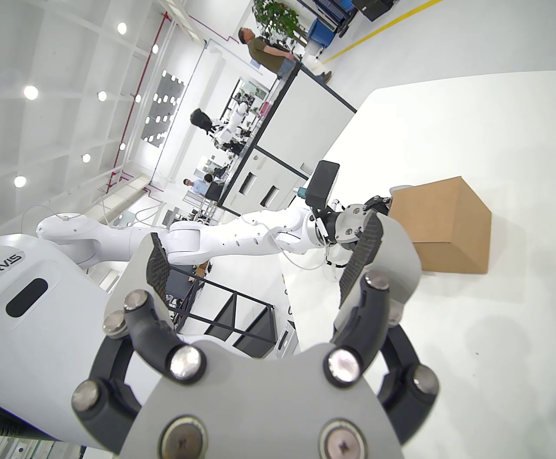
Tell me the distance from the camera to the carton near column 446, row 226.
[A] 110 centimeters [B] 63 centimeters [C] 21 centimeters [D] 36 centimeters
[C] 21 centimeters

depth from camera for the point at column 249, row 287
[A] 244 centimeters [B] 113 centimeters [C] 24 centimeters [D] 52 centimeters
[A] 244 centimeters

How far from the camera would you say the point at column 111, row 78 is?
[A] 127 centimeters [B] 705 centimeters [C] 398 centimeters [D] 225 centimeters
[C] 398 centimeters

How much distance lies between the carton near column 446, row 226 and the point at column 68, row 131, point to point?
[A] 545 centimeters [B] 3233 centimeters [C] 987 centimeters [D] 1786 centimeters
[A] 545 centimeters

